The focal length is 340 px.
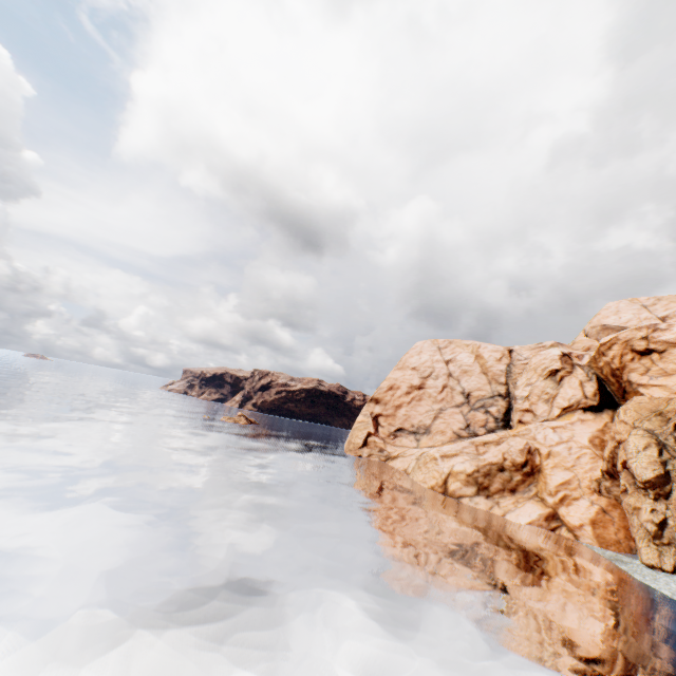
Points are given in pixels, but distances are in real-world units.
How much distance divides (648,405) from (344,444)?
162ft

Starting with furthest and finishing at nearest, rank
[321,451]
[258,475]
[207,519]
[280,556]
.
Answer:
1. [321,451]
2. [258,475]
3. [207,519]
4. [280,556]

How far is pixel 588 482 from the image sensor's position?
35656 mm

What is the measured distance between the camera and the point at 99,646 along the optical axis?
10.1m

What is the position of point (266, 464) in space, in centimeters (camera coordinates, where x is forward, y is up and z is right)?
(3928, -1467, -829)

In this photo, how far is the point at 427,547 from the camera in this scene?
2286cm

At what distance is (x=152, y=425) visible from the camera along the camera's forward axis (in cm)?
5131

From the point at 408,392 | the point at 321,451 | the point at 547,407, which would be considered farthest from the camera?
the point at 408,392

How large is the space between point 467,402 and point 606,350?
26191 mm

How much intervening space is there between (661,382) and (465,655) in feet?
141

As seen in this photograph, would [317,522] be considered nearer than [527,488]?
Yes

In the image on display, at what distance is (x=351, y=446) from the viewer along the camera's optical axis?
61.3 meters

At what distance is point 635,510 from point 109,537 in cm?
3673

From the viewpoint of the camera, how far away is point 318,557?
18578 millimetres

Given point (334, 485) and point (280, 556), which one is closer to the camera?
point (280, 556)

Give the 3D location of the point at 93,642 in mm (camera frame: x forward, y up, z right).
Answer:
(10195, -9192, -7376)

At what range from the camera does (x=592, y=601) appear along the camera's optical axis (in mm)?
19469

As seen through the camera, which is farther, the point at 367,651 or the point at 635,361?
the point at 635,361

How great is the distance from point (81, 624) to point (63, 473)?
17.4 m

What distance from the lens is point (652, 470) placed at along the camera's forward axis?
86.5 ft

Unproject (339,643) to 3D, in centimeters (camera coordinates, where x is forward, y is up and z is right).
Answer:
(1217, -1101, 6)

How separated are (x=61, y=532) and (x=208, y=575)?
25.0ft

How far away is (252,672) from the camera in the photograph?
10.3m
